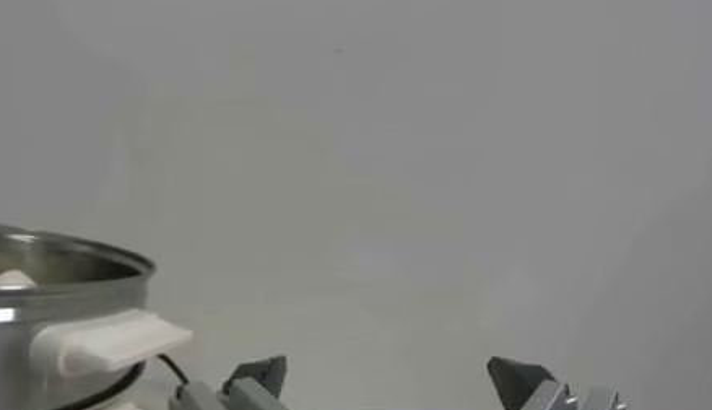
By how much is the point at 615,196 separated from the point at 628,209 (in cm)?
1.8

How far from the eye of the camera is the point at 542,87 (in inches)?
21.87

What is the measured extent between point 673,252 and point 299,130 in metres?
0.414

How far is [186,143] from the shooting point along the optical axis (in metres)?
0.659

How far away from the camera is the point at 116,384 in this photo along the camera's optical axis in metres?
0.327

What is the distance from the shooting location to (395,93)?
0.598m

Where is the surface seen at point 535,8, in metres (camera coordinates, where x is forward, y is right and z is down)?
(0.563, 0.187, -0.203)

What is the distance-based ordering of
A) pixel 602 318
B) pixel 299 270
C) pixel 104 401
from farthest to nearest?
pixel 299 270 → pixel 602 318 → pixel 104 401

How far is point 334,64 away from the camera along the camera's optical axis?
619 mm

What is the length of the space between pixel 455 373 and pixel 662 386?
7.97 inches

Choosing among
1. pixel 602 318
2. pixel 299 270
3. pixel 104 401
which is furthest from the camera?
pixel 299 270

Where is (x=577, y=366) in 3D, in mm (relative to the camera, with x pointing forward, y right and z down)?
(528, 227, 165)

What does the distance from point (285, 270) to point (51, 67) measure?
41.9cm

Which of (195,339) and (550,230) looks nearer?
(550,230)

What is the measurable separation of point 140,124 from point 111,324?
0.438 metres

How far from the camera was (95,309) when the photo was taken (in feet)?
0.968

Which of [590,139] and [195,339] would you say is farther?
[195,339]

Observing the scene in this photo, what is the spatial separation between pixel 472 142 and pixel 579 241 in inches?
5.93

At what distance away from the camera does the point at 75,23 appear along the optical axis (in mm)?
708

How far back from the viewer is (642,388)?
0.511 m

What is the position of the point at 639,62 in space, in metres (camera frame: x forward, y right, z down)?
(0.533, 0.283, -0.141)

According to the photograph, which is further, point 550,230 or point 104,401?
point 550,230

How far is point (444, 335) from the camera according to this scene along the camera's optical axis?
56.5 centimetres
